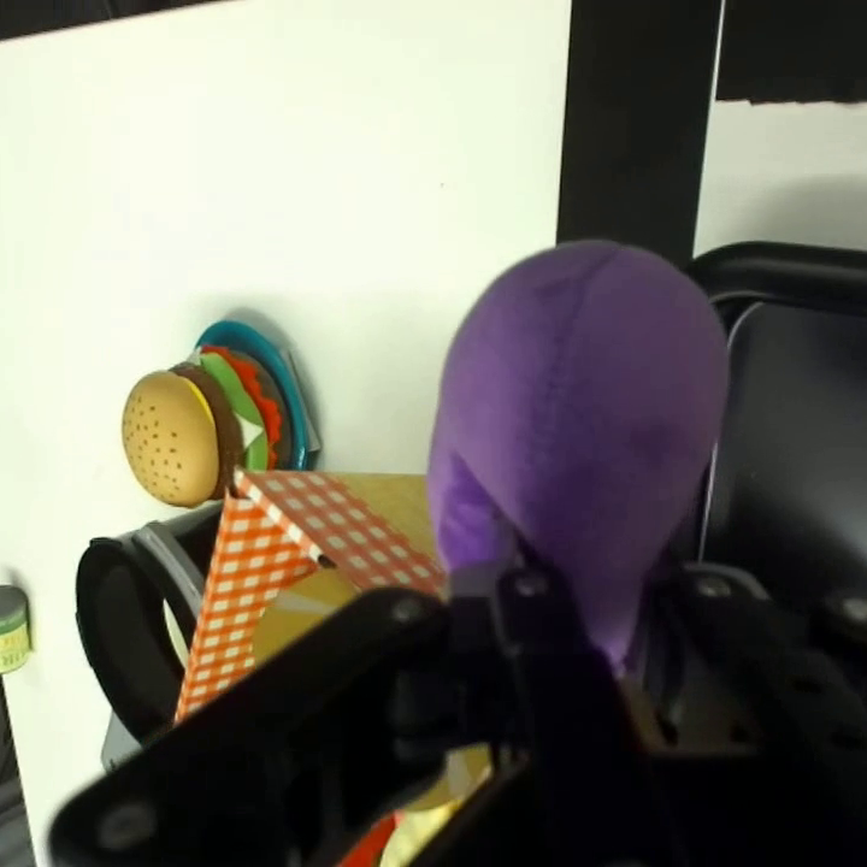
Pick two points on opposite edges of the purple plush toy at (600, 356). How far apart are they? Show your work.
True span ≈ 5.7 cm
Edges: (522, 543), (645, 251)
Span in pixels = sqrt((645 - 522)^2 + (543 - 251)^2) = 317 px
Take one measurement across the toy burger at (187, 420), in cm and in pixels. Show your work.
True span ≈ 8.5 cm
Edges: (123, 442), (298, 383)
Span in pixels = sqrt((298 - 123)^2 + (442 - 383)^2) = 185 px
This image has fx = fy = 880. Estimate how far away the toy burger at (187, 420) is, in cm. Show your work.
Distance from the camera = focal length * true span / span in pixels = 880 * 8.5 / 185 = 40.4 cm
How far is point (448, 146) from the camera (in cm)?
32.4
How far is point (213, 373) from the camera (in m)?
0.406
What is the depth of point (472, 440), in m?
0.157
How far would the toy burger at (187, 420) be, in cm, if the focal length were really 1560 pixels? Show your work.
Distance from the camera = focal length * true span / span in pixels = 1560 * 8.5 / 185 = 71.7 cm
